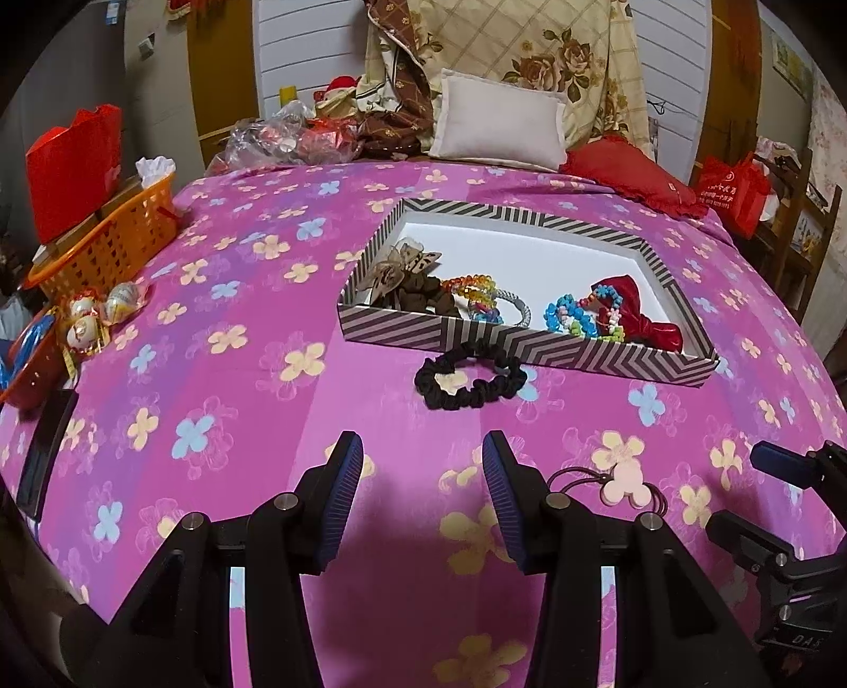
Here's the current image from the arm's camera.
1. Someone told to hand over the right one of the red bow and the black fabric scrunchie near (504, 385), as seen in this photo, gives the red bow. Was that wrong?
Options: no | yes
no
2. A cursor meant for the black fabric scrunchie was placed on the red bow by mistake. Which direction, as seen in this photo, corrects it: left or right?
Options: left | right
left
